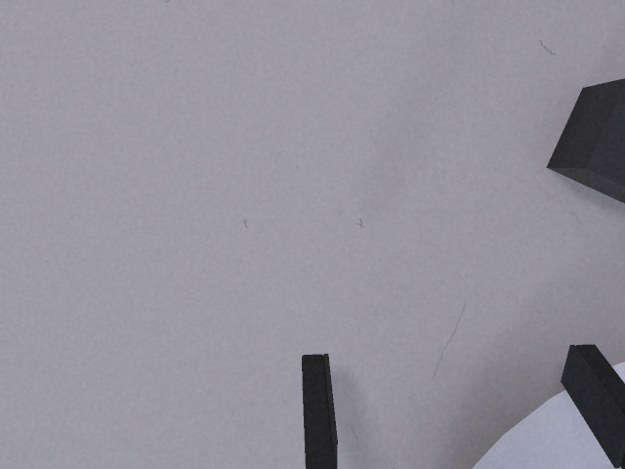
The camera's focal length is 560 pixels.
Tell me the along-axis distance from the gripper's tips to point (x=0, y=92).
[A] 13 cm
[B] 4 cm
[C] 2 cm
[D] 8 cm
B
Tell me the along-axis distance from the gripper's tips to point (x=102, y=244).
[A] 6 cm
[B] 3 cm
B
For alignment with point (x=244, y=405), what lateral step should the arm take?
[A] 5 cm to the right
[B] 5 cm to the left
B
